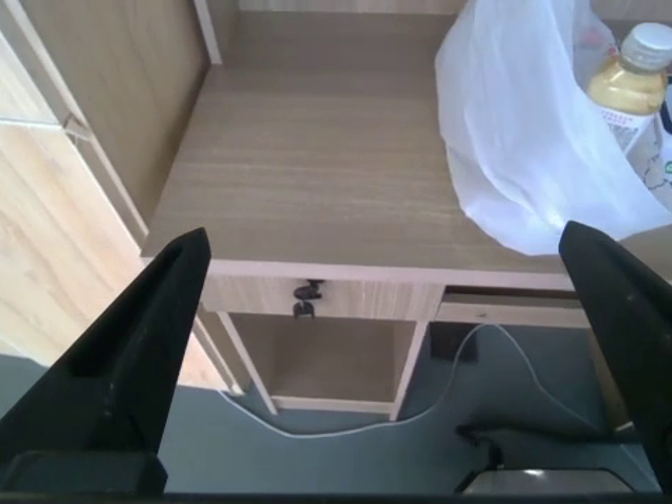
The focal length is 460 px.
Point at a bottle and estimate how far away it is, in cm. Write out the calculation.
Location: (627, 86)
Endpoints: (611, 59), (663, 101)
Size in pixels = √((663 - 611)² + (101 - 59)²) = 67 px
Real size ≈ 5.5 cm
Distance = focal length · real size / size in pixels = 460 · 5.5 / 67 = 37.8 cm
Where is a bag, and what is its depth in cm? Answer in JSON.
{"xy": [543, 172], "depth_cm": 39.1}
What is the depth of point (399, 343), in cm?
86.1
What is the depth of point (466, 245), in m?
0.455
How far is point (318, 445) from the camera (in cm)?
100.3
